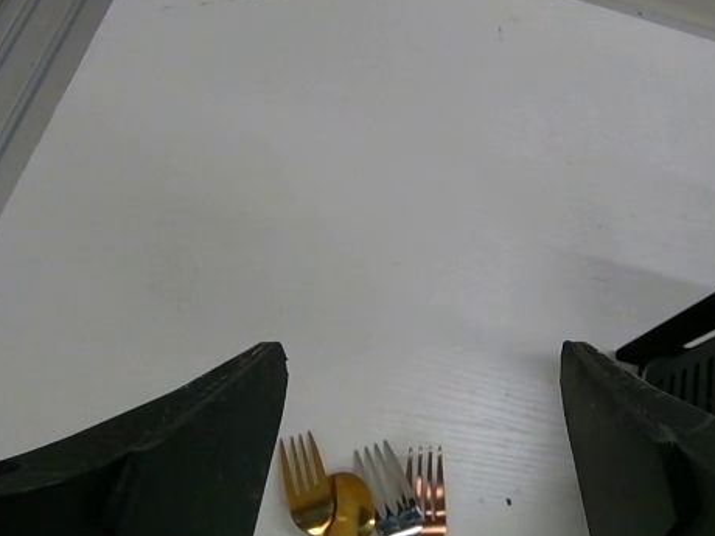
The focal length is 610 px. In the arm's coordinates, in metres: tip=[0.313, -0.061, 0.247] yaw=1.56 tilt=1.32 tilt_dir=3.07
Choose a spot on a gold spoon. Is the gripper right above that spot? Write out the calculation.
Gold spoon: at (353, 521)
Going straight down, the gripper lands at: (352, 474)
Gap right in the picture ≈ 0.001 m
Gap up in the picture ≈ -0.026 m
Picture right, in the arm's axes = (cos(yaw), sin(yaw)) = (cos(1.56), sin(1.56)) = (0.011, 1.000)
Picture up, in the arm's axes = (-sin(yaw), cos(yaw)) = (-1.000, 0.011)
Move = gap right × picture right + gap up × picture up = 0.001 × (0.011, 1.000) + (-0.026) × (-1.000, 0.011) = (0.026, 0.001) m
Goal = tip + move = (0.313, -0.061) + (0.026, 0.001) = (0.339, -0.060) m
Length of the move = √(0.026² + 0.001²) = 0.026 m
Lined up (within 0.02 m)? 0.026 ≥ 0.02, so no
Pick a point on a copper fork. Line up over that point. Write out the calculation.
Copper fork: at (426, 477)
Going straight down, the gripper lands at: (352, 474)
Gap right in the picture ≈ 0.044 m
Gap up in the picture ≈ -0.001 m
Picture right, in the arm's axes = (cos(yaw), sin(yaw)) = (cos(1.56), sin(1.56)) = (0.011, 1.000)
Picture up, in the arm's axes = (-sin(yaw), cos(yaw)) = (-1.000, 0.011)
Move = gap right × picture right + gap up × picture up = 0.044 × (0.011, 1.000) + (-0.001) × (-1.000, 0.011) = (0.001, 0.044) m
Goal = tip + move = (0.313, -0.061) + (0.001, 0.044) = (0.314, -0.017) m
Length of the move = √(0.001² + 0.044²) = 0.044 m
Lined up to begin with (within 0.02 m)? 0.044 ≥ 0.02, so no
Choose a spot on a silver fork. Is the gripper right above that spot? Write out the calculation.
Silver fork: at (398, 511)
Going straight down, the gripper lands at: (352, 474)
Gap right in the picture ≈ 0.027 m
Gap up in the picture ≈ -0.020 m
Picture right, in the arm's axes = (cos(yaw), sin(yaw)) = (cos(1.56), sin(1.56)) = (0.011, 1.000)
Picture up, in the arm's axes = (-sin(yaw), cos(yaw)) = (-1.000, 0.011)
Move = gap right × picture right + gap up × picture up = 0.027 × (0.011, 1.000) + (-0.020) × (-1.000, 0.011) = (0.020, 0.027) m
Goal = tip + move = (0.313, -0.061) + (0.020, 0.027) = (0.333, -0.034) m
Length of the move = √(0.020² + 0.027²) = 0.034 m
Lined up (within 0.02 m)? 0.034 ≥ 0.02, so no
